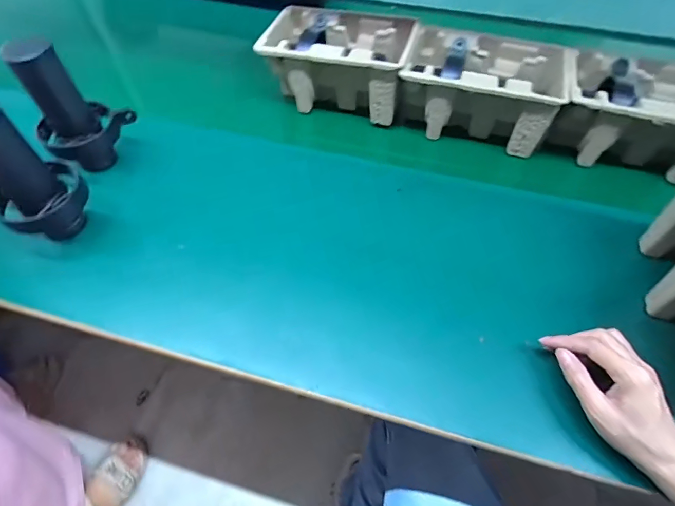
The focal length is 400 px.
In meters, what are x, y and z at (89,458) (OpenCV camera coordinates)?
(-0.631, 0.523, 1.020)

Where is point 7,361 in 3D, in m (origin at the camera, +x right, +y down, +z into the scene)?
(-1.050, 0.344, 1.276)

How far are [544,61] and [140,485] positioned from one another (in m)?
1.232

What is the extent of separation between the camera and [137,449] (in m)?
1.014

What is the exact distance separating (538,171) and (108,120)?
0.656m

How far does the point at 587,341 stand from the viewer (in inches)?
14.55

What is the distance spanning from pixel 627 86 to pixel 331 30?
431 mm

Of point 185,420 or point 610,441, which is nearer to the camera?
point 610,441

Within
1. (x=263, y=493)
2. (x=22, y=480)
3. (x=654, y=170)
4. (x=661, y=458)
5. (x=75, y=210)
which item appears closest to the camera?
(x=661, y=458)

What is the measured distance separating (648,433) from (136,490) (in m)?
1.087

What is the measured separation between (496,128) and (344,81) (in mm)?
246

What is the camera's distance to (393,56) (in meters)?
0.621

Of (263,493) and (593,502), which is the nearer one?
(593,502)

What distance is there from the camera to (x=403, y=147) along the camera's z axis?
66.2 centimetres

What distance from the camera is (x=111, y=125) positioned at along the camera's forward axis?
1.806 ft

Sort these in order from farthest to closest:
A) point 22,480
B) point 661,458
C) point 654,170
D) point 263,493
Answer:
point 263,493, point 22,480, point 654,170, point 661,458

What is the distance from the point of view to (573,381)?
37.6 cm

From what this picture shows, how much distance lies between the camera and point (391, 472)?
675mm

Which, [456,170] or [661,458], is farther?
[456,170]

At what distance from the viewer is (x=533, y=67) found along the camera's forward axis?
586 millimetres

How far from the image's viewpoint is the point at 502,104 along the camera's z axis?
1.857 ft

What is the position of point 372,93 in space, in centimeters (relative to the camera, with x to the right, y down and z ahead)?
(5.2, -23.7, 59.7)

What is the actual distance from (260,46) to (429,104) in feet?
0.869
